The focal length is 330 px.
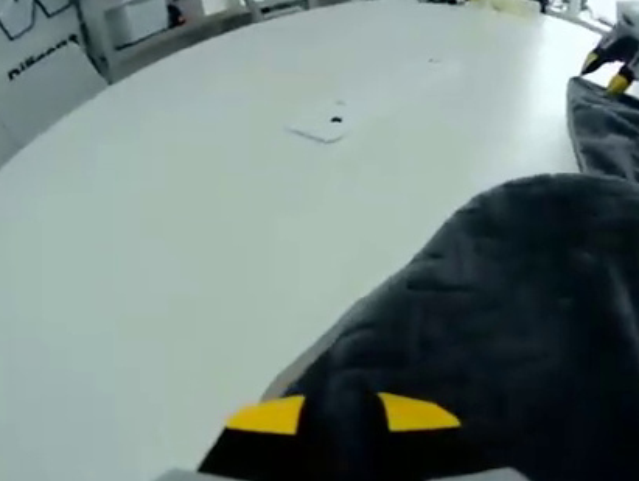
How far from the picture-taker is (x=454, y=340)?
11.0cm

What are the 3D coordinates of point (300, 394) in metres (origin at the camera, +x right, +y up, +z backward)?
(-0.008, -0.057, -0.113)

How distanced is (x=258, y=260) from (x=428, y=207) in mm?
110

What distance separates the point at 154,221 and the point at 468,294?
0.704 ft

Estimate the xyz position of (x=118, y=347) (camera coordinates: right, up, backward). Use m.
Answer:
(-0.118, -0.060, -0.156)

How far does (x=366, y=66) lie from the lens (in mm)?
393

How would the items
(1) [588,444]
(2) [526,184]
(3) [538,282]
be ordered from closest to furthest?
1. (1) [588,444]
2. (3) [538,282]
3. (2) [526,184]

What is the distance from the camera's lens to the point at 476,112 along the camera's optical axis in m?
0.28

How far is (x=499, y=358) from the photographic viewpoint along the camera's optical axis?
3.96 inches

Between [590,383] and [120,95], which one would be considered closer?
[590,383]

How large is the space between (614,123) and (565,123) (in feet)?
0.22

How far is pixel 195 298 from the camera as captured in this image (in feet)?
0.57

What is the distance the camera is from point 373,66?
0.39 m

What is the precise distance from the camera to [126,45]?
144.5 centimetres

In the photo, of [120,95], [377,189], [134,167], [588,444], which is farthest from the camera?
[120,95]

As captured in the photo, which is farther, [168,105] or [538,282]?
[168,105]

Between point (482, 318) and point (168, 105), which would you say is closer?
point (482, 318)

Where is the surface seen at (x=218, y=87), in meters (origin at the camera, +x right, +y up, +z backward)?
(-0.143, 0.208, -0.400)

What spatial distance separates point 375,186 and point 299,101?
0.17 m

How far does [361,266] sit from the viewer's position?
0.574ft

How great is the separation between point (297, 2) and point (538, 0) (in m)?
1.71

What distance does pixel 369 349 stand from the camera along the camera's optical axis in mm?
115

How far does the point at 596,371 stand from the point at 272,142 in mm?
275
